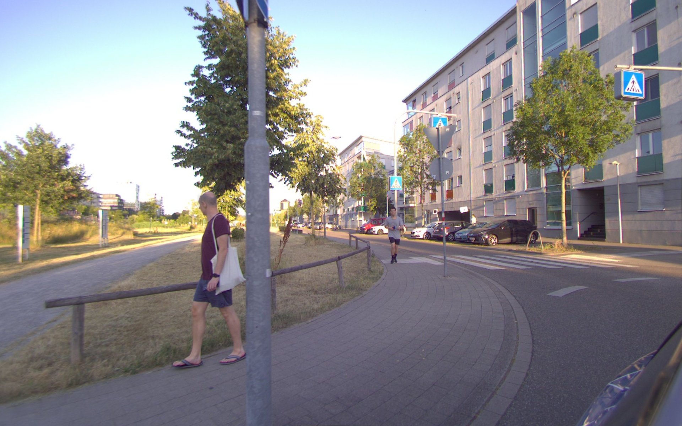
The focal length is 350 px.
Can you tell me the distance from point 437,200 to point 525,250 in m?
25.2

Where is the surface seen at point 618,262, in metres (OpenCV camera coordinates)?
(9.39, 1.71, 11.74)

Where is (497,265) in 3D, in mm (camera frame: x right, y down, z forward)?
(4878, 1634, 10677)

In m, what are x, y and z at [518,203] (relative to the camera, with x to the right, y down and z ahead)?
(14.72, -0.38, 28.44)

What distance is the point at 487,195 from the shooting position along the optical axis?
3241cm

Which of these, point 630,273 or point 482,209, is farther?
point 482,209

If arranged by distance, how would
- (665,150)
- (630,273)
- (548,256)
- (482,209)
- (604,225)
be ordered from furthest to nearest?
(482,209) > (604,225) > (665,150) > (548,256) > (630,273)

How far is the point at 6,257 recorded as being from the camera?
15.0 m

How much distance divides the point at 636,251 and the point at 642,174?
7206 mm

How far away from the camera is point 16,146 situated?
19.2m

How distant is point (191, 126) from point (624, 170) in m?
23.6

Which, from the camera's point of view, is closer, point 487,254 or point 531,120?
point 487,254

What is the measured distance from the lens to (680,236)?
17.7 metres

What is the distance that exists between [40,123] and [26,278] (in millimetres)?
15167

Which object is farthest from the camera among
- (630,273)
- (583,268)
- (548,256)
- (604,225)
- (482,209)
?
(482,209)

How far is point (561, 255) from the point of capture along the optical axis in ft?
46.7

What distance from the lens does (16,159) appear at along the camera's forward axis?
1963cm

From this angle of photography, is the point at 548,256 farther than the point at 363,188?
No

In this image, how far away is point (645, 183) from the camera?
19314mm

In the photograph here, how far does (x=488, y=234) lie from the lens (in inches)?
809

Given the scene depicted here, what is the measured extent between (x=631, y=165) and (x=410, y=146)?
15802 millimetres

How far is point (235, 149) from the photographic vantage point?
7.34 metres

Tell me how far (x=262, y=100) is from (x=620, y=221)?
986 inches
